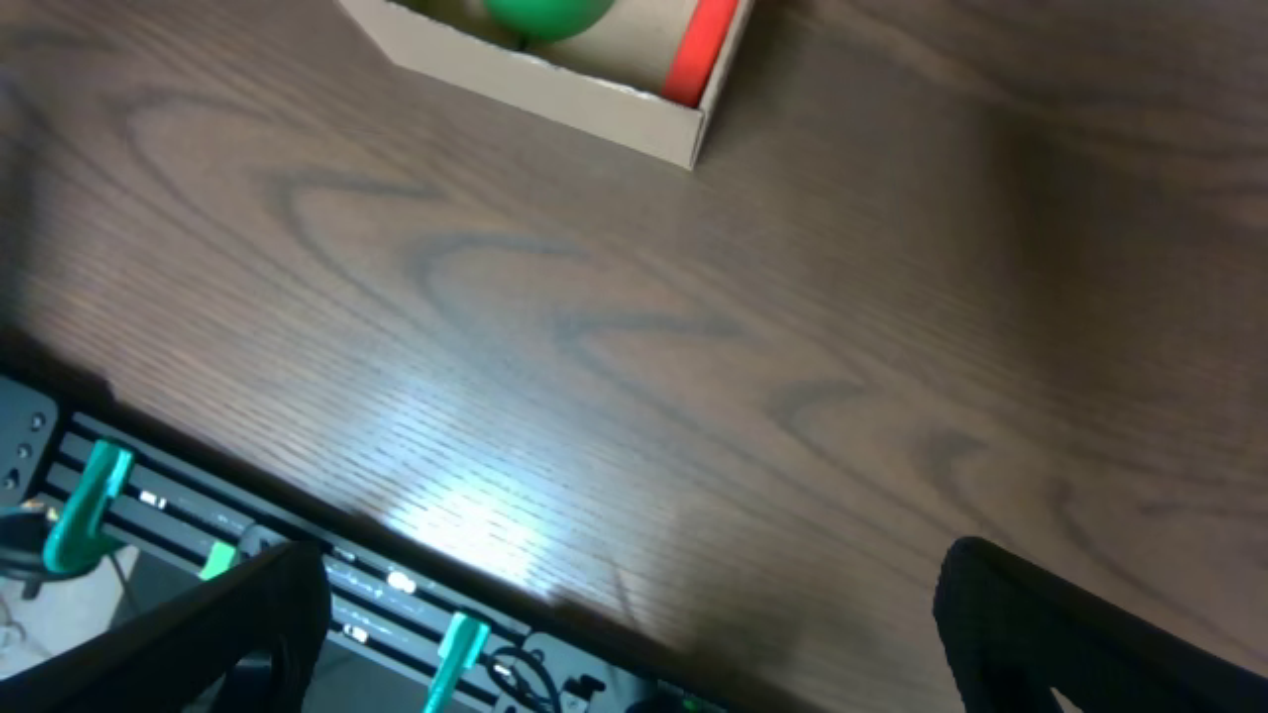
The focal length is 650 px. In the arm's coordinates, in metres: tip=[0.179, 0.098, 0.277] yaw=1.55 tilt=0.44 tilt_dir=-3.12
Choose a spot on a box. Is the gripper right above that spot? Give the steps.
Box: at (583, 80)
Spot straight below the gripper: (640, 416)
Error right in the image ≈ -0.026 m
Error up in the image ≈ 0.160 m
Image right, in the arm's axes = (cos(yaw), sin(yaw)) = (cos(1.55), sin(1.55)) = (0.021, 1.000)
Image up, in the arm's axes = (-sin(yaw), cos(yaw)) = (-1.000, 0.021)
Move = error right × image right + error up × image up = -0.026 × (0.021, 1.000) + 0.160 × (-1.000, 0.021) = (-0.161, -0.023) m
New position = tip + move = (0.179, 0.098) + (-0.161, -0.023) = (0.018, 0.075) m
Distance to move = √((-0.161)² + (-0.023)²) = 0.163 m
Lined up (within 0.02 m)? 0.163 ≥ 0.02, so no
